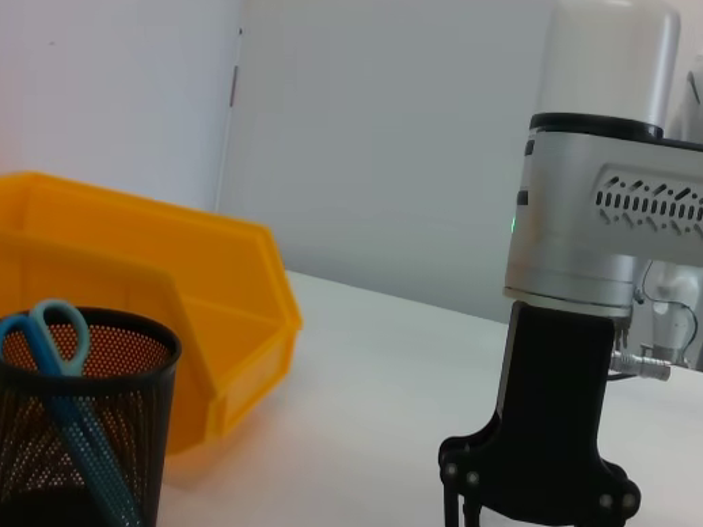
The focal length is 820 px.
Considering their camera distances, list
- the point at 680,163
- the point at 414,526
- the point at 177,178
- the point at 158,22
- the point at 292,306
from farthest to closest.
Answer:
the point at 177,178 > the point at 158,22 > the point at 292,306 > the point at 414,526 > the point at 680,163

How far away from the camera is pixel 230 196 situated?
95.8 cm

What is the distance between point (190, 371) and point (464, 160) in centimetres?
53.0

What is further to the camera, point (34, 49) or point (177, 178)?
point (177, 178)

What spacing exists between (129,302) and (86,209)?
6.43 inches

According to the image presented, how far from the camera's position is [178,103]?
811 mm

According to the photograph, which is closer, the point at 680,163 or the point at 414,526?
the point at 680,163

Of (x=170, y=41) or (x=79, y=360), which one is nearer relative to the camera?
(x=79, y=360)

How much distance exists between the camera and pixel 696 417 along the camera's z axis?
689 mm

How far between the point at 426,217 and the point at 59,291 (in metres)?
0.53

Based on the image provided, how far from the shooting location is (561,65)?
345 millimetres

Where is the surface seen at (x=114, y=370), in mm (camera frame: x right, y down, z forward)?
(-116, 52, 409)

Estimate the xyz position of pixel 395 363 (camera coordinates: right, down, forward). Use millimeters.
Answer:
(37, 84, 690)

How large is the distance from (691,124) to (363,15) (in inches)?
56.46

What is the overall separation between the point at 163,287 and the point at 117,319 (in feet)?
0.11

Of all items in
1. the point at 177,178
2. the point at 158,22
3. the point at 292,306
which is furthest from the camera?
the point at 177,178

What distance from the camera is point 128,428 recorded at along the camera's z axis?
35.1cm

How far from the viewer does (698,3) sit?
2.50 m

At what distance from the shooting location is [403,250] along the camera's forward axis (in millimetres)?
928

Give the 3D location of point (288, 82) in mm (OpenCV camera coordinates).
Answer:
(-69, -200, 915)

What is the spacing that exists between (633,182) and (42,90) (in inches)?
17.38

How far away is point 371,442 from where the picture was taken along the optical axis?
54.6 centimetres

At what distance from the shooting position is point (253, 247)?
1.808 ft
